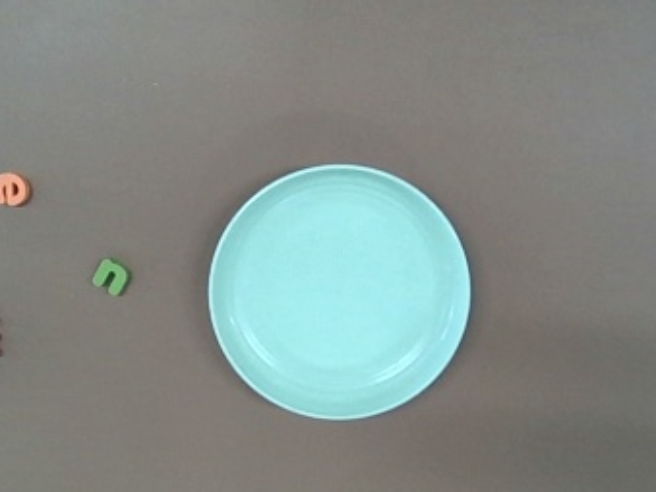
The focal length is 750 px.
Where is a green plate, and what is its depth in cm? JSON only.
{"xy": [339, 293], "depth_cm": 58.6}
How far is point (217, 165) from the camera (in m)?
0.572
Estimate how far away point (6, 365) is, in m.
0.610
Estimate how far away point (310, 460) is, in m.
0.621
